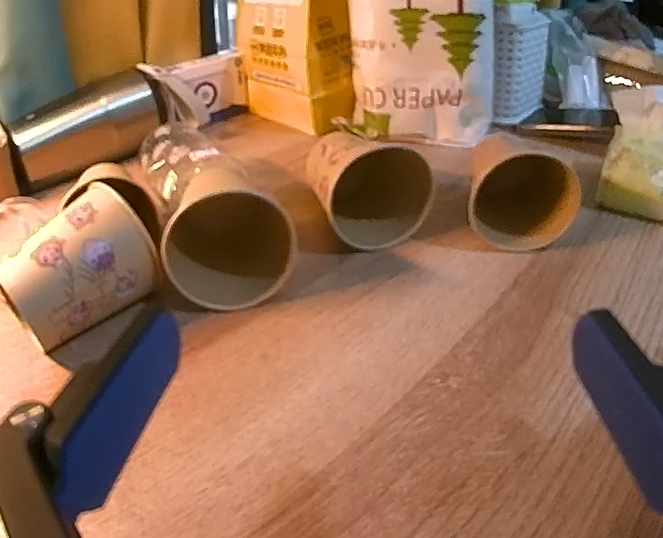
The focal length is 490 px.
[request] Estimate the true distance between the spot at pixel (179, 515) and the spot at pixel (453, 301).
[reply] 18.7 cm
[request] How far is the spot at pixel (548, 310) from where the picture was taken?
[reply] 26.6 cm
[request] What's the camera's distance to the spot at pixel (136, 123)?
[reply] 44.7 cm
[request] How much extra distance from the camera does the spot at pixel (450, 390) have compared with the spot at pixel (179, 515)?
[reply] 5.2 cm
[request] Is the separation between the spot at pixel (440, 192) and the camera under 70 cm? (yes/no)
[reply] yes
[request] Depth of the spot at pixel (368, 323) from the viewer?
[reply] 26.8 cm
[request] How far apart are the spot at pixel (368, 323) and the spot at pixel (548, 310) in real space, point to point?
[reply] 10.5 cm
